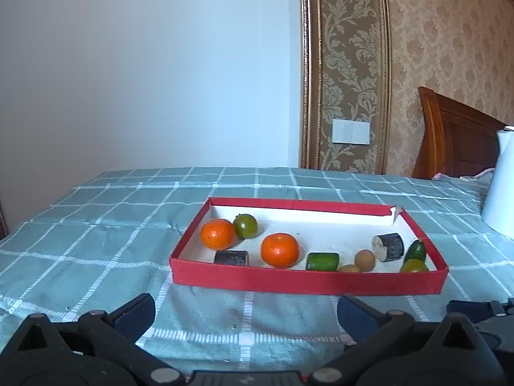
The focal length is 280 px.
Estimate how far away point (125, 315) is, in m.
0.105
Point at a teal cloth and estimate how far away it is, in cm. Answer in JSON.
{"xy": [98, 247], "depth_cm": 36.3}
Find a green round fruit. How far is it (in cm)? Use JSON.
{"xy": [244, 223], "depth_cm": 37.3}
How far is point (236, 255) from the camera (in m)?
0.285
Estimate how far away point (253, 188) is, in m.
0.599
